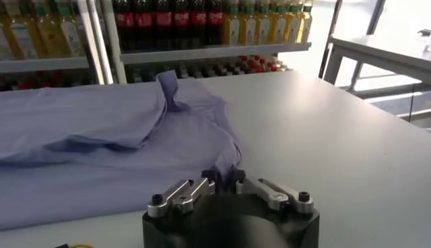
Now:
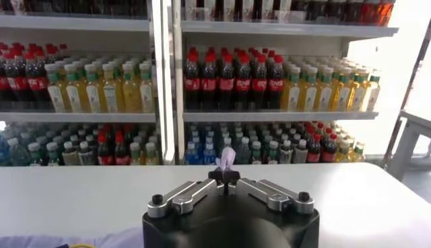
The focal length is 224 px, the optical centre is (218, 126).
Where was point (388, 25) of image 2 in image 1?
out of view
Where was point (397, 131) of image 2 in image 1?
[326, 59]
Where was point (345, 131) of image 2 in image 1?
[285, 64]
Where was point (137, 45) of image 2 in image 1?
out of view
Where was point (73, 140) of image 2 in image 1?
out of view
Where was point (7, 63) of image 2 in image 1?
out of view
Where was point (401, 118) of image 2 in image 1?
[328, 45]
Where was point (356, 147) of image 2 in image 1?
hidden
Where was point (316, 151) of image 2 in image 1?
hidden
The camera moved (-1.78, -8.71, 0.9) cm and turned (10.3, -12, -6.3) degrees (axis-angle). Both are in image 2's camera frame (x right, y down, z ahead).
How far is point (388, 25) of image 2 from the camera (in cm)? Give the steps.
Same point in image 1: out of view, so can't triangulate
Estimated depth ≈ 91.5 cm
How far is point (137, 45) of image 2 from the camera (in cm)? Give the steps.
Same point in image 1: out of view, so can't triangulate
Estimated depth ≈ 116.1 cm
